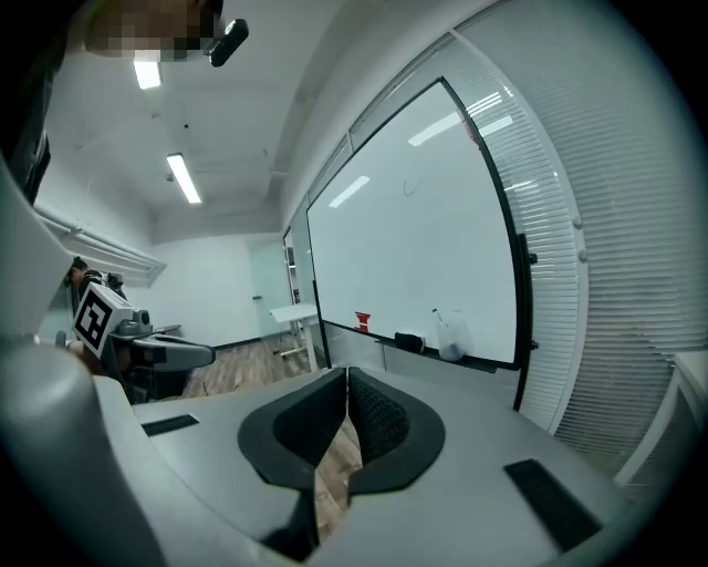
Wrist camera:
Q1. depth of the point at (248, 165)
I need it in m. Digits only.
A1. 2.31

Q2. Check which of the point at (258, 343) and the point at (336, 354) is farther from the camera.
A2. point at (258, 343)

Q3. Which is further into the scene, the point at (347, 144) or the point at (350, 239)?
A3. point at (347, 144)

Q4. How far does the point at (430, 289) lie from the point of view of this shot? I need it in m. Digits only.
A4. 0.51

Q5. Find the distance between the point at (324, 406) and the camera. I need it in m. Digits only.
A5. 0.08

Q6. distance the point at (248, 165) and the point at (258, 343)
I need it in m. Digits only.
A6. 3.51

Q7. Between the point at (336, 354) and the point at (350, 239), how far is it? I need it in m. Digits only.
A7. 1.54

